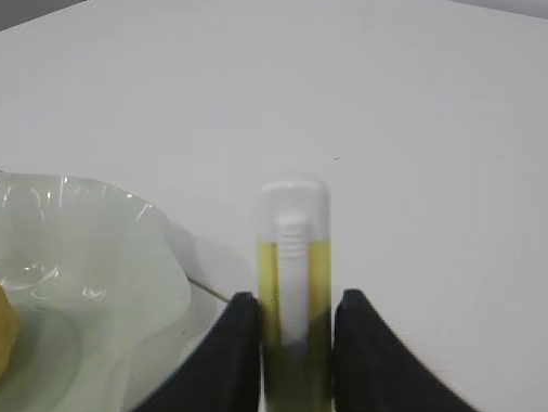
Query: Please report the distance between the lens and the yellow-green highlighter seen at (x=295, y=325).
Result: The yellow-green highlighter seen at (x=295, y=325) sits about 11 centimetres away.
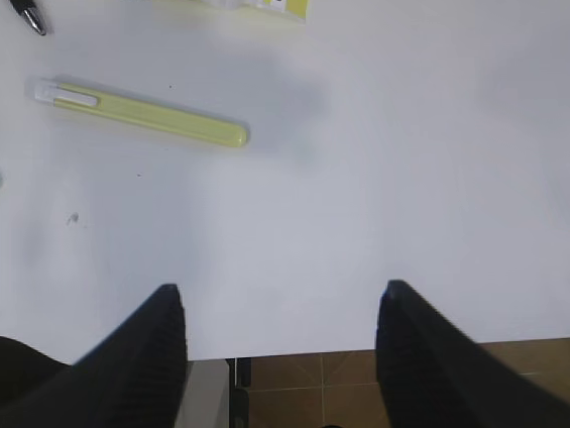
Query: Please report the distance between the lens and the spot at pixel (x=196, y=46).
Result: The spot at pixel (x=196, y=46) sits about 31 centimetres away.
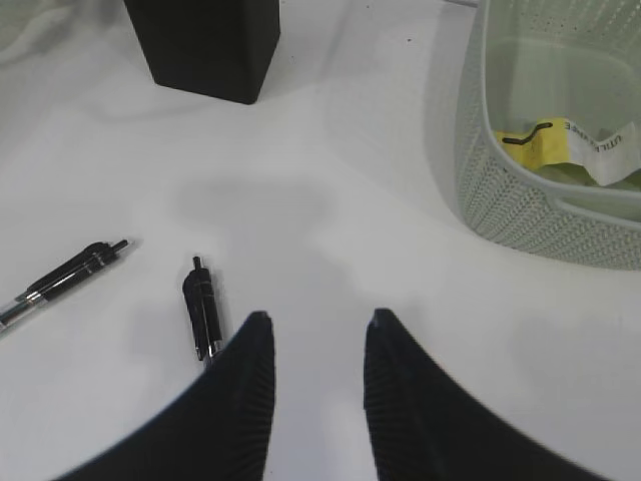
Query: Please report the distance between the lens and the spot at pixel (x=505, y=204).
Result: The spot at pixel (x=505, y=204) sits about 24 centimetres away.
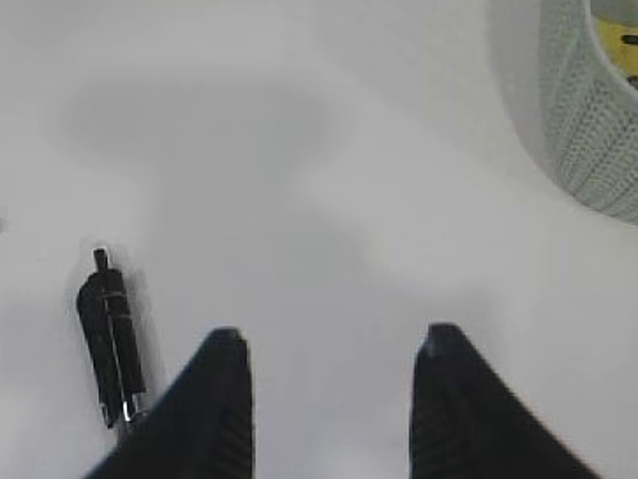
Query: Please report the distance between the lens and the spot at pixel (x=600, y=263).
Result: The spot at pixel (x=600, y=263) sits about 30 centimetres away.
